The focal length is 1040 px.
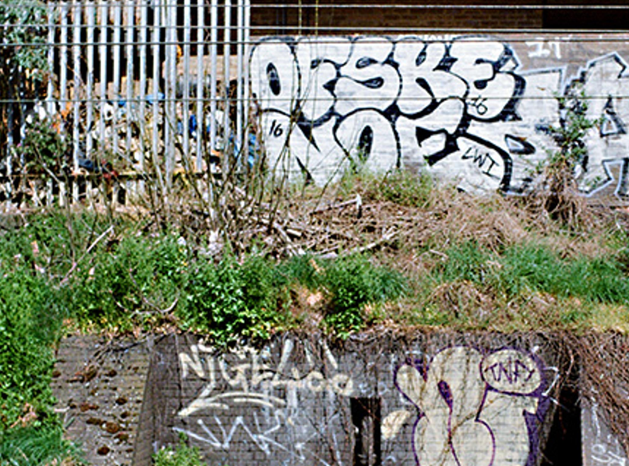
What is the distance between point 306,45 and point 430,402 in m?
5.35

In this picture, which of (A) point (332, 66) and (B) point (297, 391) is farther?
(A) point (332, 66)

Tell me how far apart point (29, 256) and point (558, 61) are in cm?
646

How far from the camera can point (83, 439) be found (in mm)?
8379

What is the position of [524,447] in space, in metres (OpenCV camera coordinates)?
(1.80, 1.84, 8.80)

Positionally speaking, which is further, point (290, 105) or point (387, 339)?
point (290, 105)

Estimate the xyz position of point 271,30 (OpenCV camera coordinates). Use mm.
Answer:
(-554, -2641, 13735)

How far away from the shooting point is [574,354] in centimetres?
873

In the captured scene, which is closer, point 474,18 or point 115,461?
point 115,461

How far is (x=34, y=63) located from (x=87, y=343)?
430 centimetres

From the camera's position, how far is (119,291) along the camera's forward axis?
378 inches

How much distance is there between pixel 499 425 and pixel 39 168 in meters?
6.34

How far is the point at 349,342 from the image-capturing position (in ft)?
30.1

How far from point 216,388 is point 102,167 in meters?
3.86

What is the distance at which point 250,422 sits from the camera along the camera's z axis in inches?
360

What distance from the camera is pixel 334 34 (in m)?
13.7

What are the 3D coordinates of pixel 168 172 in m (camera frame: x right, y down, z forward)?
(-1.55, -0.64, 11.33)

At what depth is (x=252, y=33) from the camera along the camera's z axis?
1411cm

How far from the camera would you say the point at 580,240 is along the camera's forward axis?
11156 millimetres

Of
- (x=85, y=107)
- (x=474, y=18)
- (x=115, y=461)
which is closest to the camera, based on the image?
(x=115, y=461)

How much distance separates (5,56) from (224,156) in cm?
334

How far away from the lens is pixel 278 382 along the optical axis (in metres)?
9.18

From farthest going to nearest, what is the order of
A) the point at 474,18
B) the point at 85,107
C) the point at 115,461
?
the point at 474,18 → the point at 85,107 → the point at 115,461
